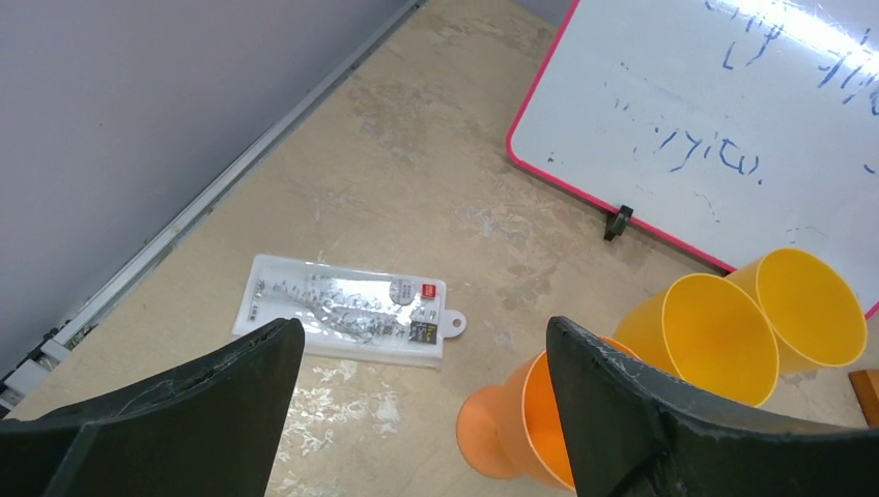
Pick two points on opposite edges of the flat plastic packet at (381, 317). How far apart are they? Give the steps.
True size ≈ 19.3 cm
Opposite edges: (242, 297), (464, 330)
Size in the image = sqrt((464 - 242)^2 + (330 - 297)^2) = 224 px
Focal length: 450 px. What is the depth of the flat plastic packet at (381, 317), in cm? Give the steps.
Depth = focal length * true size / size in the image = 450 * 19.3 / 224 = 38.8 cm
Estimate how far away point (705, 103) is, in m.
0.421
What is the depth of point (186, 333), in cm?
35.8
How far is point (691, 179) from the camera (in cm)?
44.7
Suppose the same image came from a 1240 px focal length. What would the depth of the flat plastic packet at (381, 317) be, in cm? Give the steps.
Depth = focal length * true size / size in the image = 1240 * 19.3 / 224 = 106.8 cm
